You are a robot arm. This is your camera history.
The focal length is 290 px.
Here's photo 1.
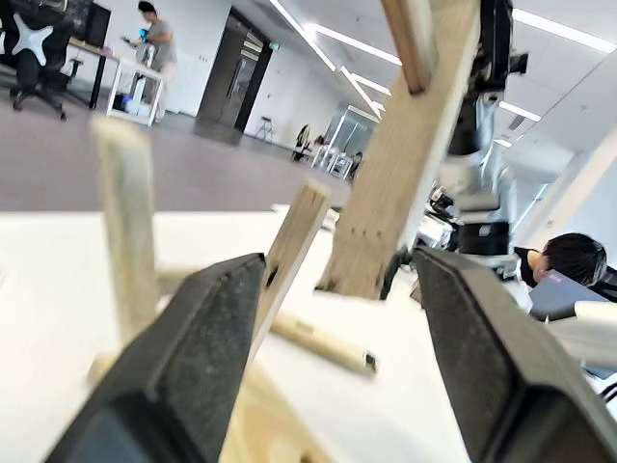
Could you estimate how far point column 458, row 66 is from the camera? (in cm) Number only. 15.7
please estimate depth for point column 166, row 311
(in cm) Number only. 6.1
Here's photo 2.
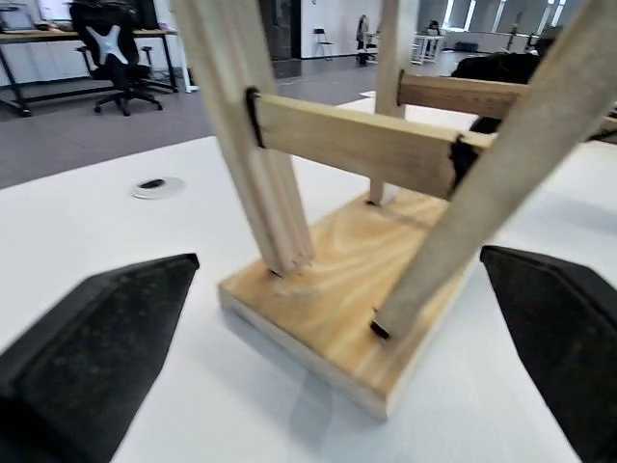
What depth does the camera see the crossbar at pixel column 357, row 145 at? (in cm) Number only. 11.8
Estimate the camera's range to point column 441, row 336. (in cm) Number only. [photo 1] 7.8
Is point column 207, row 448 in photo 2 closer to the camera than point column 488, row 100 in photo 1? yes
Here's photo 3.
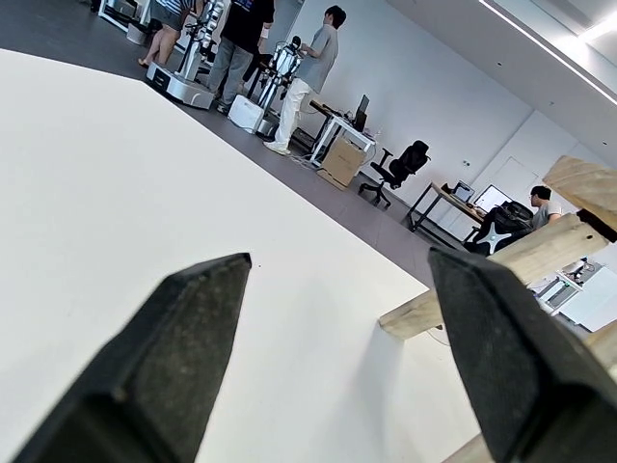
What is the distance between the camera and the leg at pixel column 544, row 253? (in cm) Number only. 24.8
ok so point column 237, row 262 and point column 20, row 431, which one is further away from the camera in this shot point column 20, row 431
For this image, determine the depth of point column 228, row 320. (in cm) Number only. 8.1
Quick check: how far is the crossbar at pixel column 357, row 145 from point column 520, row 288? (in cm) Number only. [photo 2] 7.7
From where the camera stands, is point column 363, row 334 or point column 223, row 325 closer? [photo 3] point column 223, row 325
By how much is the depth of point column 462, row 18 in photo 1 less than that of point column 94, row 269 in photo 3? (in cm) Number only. 3.9
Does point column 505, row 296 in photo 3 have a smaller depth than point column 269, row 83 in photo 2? yes
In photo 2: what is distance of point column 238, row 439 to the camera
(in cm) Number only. 15.3
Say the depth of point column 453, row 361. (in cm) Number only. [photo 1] 7.1
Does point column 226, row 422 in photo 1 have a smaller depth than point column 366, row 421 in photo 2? yes
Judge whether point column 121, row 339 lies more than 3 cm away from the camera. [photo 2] yes
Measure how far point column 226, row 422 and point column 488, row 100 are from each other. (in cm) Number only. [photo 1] 28.3
